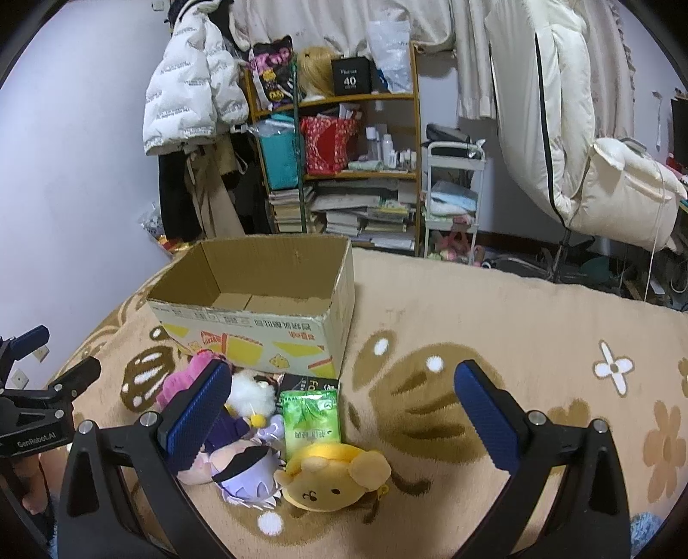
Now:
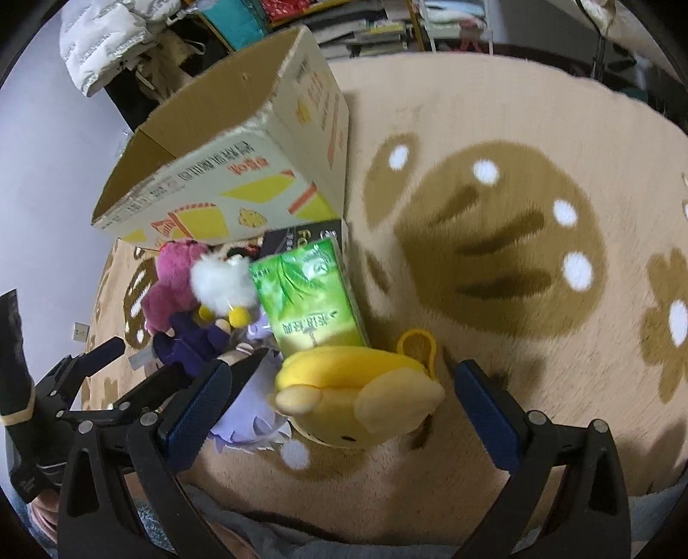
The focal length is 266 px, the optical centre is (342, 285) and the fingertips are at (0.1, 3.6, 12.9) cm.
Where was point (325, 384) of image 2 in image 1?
[331, 457]
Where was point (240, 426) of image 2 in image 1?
[248, 485]
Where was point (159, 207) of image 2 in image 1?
[220, 326]
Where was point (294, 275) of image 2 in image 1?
[311, 405]
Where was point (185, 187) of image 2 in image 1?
[251, 327]
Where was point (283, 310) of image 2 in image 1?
[298, 423]
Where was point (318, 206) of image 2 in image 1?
[328, 369]
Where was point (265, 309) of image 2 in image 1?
[285, 420]
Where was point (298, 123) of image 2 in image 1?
[335, 320]
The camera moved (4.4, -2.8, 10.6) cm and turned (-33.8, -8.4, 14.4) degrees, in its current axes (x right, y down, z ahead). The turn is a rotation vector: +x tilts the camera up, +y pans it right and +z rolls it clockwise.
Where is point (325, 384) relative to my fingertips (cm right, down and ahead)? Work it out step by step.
In image 1: (331, 457)
Lens distortion: too large to triangulate
Depth by eye: about 9.4 cm
Right of the camera: about -0.7 cm
Down from the camera: about 3.7 cm
From the fingertips = (right, down, depth) - fingertips = (-0.7, 3.7, 9.4) - (0.1, 3.6, 12.9) = (-0.8, 0.1, -3.5) cm
Would closing now pinch that exact spot? maybe
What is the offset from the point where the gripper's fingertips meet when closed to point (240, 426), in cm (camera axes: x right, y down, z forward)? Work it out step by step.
In image 1: (248, 485)
Lens distortion: too large to triangulate
Depth by eye: about 14.2 cm
Right of the camera: about -6.5 cm
Down from the camera: about 8.9 cm
From the fingertips = (right, down, depth) - fingertips = (-6.5, 8.9, 14.2) - (0.1, 3.6, 12.9) = (-6.6, 5.3, 1.3) cm
Would closing now pinch that exact spot? no
